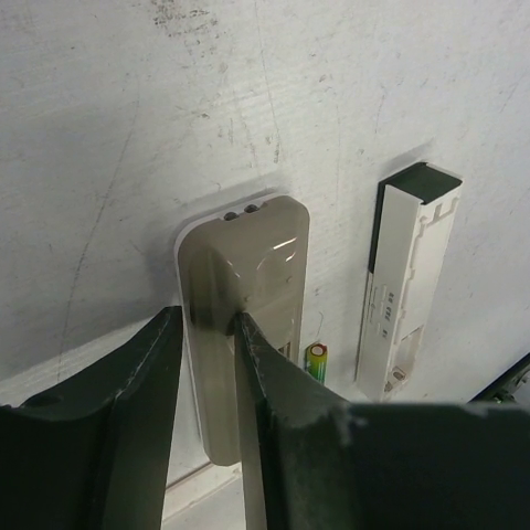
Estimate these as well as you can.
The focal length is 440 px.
You're trying to reach the remote near 250,253. Move left or right? Return JSON.

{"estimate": "right"}

After a 0.93in push forward along its pointing axis, is the end effector still shy of the remote near 250,253? Return JSON.

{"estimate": false}

